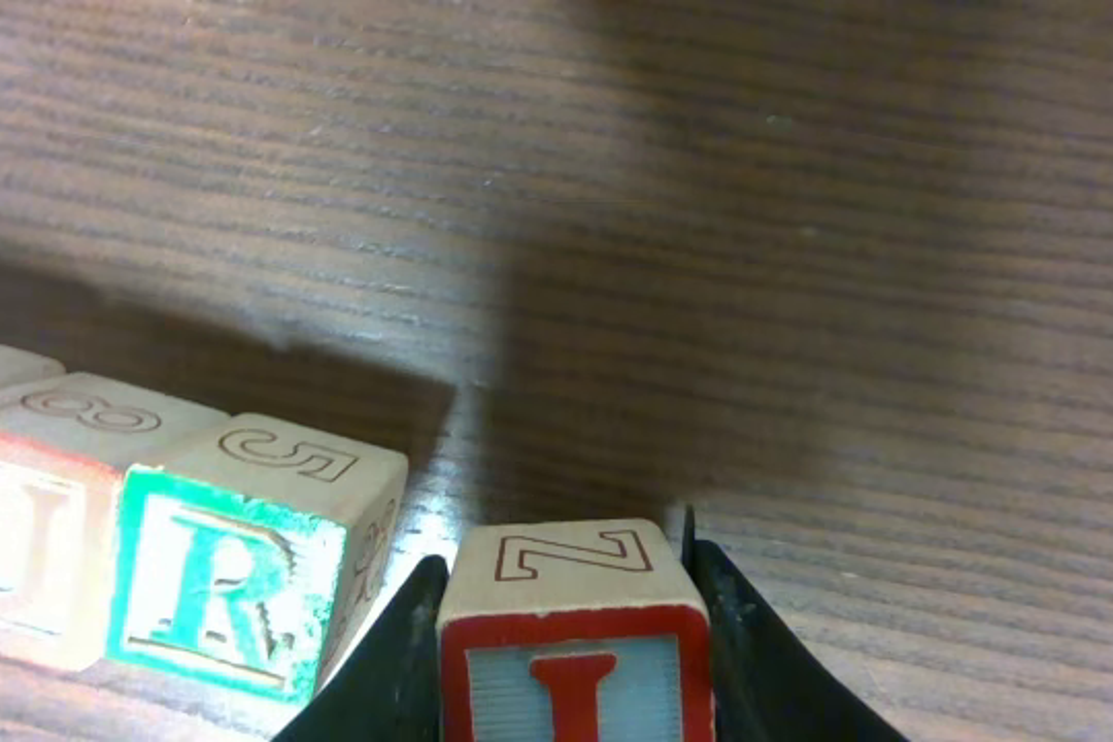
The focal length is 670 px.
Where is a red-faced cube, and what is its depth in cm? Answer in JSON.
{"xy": [571, 617], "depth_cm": 7.1}
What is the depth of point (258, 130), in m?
0.107
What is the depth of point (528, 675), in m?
0.071
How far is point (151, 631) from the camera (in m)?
0.088
